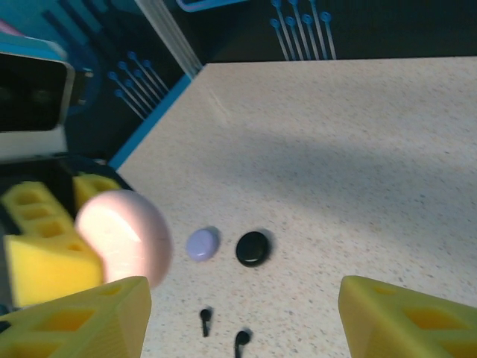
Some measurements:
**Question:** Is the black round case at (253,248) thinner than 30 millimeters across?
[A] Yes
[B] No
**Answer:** [B] No

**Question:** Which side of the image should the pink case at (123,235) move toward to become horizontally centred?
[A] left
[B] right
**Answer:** [B] right

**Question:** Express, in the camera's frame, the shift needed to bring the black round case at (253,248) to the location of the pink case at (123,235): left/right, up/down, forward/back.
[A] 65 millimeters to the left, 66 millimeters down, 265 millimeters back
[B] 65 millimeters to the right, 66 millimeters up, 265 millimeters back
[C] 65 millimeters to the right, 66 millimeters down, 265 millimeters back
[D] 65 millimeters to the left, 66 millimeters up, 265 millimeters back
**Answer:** [D] 65 millimeters to the left, 66 millimeters up, 265 millimeters back

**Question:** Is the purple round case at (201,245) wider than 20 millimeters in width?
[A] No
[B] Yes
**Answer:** [B] Yes

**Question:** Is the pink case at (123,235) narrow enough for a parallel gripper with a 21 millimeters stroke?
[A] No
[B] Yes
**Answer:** [A] No

